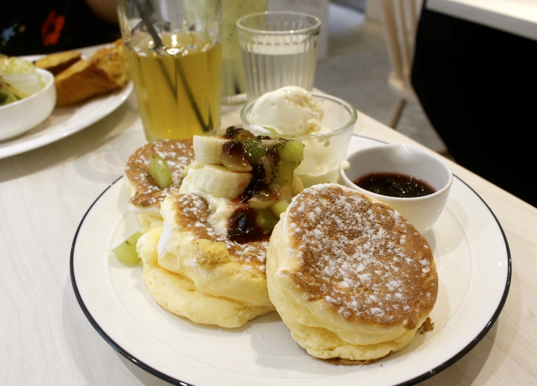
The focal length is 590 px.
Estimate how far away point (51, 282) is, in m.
0.372
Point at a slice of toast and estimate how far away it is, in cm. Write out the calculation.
Pixel: (93, 75)
Endpoints: (56, 96), (126, 57)
Apparent size = √((126 - 56)² + (96 - 57)²) = 80 px
True size ≈ 7.6 cm
Depth = focal length × true size / apparent size = 590 × 7.6 / 80 = 56.0 cm
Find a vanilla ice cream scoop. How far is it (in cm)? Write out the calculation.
Pixel: (288, 112)
Endpoints: (252, 108), (322, 115)
Apparent size = √((322 - 252)² + (115 - 108)²) = 70 px
True size ≈ 4.9 cm
Depth = focal length × true size / apparent size = 590 × 4.9 / 70 = 41.3 cm
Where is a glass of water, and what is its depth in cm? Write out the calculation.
Pixel: (277, 50)
Endpoints: (248, 100), (301, 13)
Apparent size = √((301 - 248)² + (100 - 13)²) = 102 px
True size ≈ 9.2 cm
Depth = focal length × true size / apparent size = 590 × 9.2 / 102 = 53.2 cm
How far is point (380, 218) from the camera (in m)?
0.342
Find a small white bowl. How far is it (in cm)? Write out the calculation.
Pixel: (407, 166)
Endpoints: (352, 154), (446, 201)
Apparent size = √((446 - 352)² + (201 - 154)²) = 105 px
True size ≈ 7.3 cm
Depth = focal length × true size / apparent size = 590 × 7.3 / 105 = 41.0 cm
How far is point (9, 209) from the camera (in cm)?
43.6
